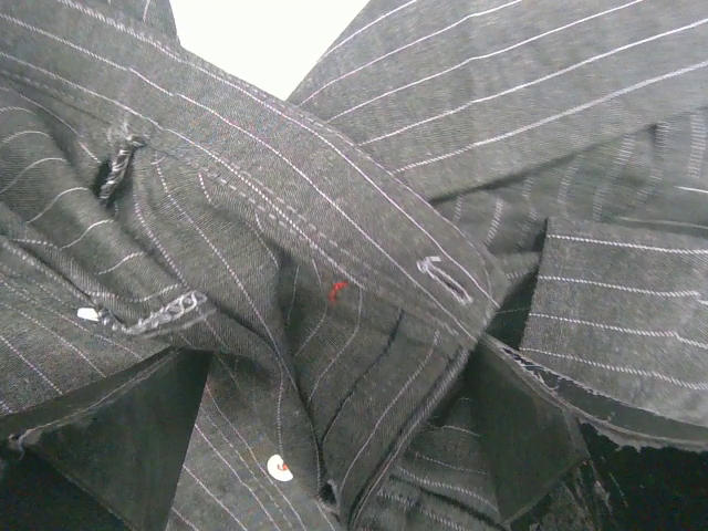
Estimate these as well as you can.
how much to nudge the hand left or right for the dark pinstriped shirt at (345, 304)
Maybe 0.4 cm to the right.

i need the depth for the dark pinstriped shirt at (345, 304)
11.7 cm.

